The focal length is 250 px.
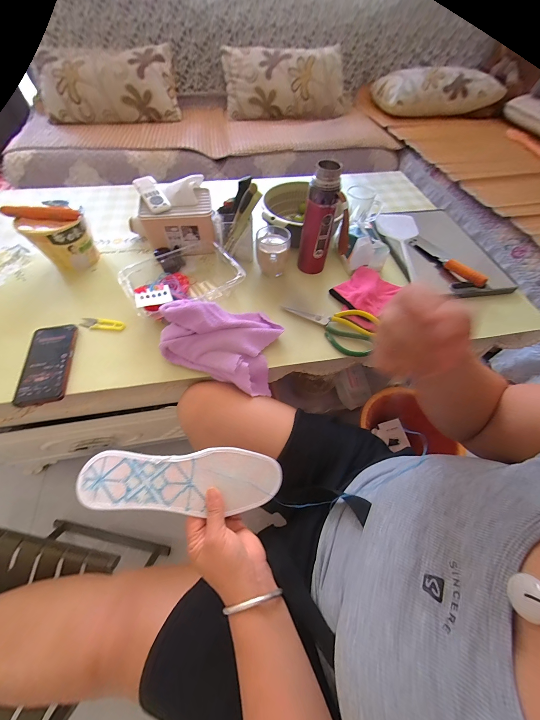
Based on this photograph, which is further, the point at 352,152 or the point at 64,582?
the point at 352,152

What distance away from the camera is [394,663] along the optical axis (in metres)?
0.186

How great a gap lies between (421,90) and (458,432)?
2256 millimetres

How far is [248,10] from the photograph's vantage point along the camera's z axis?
1.320 m

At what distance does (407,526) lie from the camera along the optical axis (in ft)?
0.787

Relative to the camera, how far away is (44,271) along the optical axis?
1.998ft

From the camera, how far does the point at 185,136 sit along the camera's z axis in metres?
1.224

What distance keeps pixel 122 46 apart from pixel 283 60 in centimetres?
81.1

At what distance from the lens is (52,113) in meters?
1.219

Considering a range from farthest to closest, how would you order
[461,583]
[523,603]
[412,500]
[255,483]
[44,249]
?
1. [44,249]
2. [255,483]
3. [412,500]
4. [461,583]
5. [523,603]

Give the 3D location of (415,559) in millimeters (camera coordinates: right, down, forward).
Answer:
(127, 175, 222)

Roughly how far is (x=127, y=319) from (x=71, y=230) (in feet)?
0.758

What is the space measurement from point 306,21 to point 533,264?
1.746 metres

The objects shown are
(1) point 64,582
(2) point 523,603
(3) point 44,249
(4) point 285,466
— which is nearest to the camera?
(2) point 523,603

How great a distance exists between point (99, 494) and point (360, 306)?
54.5cm

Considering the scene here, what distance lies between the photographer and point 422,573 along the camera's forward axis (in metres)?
0.215

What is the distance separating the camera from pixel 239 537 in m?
0.312

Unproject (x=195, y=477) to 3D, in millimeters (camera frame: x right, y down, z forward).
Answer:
(-97, 152, 328)

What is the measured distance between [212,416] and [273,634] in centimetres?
26.9

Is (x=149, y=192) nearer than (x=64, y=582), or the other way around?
(x=64, y=582)

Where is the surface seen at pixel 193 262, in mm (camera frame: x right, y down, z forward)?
(-194, -247, 640)

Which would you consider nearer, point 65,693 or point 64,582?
point 65,693

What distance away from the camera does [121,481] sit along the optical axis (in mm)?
314
